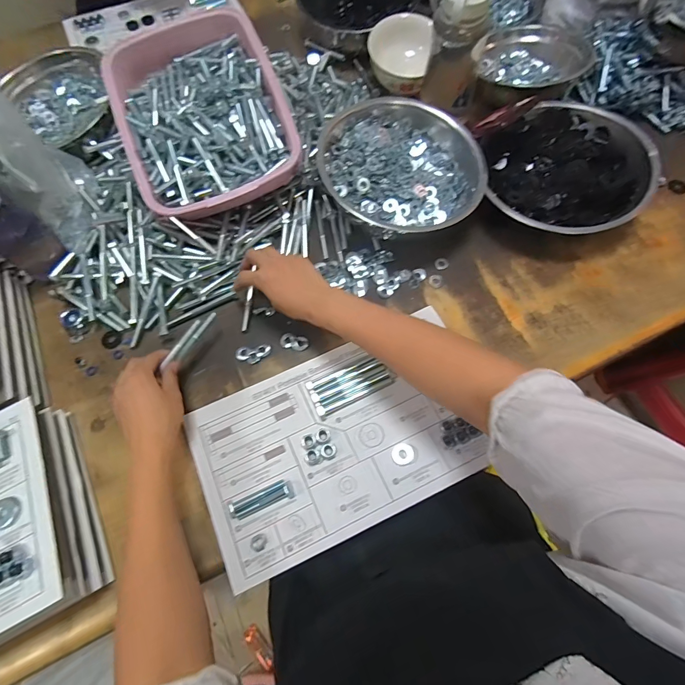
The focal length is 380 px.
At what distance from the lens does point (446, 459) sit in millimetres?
478

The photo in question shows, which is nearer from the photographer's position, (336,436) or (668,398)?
(336,436)

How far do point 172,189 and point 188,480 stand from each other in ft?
1.328

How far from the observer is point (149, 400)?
16.72 inches

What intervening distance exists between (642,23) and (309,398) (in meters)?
0.845

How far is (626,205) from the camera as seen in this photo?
58.6 centimetres

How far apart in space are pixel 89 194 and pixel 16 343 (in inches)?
10.31

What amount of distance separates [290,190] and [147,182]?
0.211 metres

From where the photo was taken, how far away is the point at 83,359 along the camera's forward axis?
0.557 metres

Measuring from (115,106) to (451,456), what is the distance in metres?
0.687

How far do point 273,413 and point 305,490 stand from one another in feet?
0.349

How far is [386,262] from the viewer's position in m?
0.603

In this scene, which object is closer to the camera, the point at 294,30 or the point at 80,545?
the point at 80,545

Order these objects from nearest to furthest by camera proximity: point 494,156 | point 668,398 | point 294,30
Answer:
point 494,156
point 294,30
point 668,398

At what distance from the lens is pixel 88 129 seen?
660mm

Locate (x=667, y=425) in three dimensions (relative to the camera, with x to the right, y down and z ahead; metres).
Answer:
(0.930, 0.236, 1.094)

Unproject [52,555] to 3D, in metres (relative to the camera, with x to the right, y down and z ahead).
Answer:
(-0.288, 0.211, 0.379)

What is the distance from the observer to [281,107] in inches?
22.05

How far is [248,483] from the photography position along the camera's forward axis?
0.474 m

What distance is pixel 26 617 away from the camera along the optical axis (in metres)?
0.366

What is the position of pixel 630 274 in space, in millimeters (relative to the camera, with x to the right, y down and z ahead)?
(442, -104, 587)

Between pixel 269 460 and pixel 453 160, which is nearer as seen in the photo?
pixel 269 460

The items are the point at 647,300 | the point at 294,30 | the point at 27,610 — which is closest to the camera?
the point at 27,610
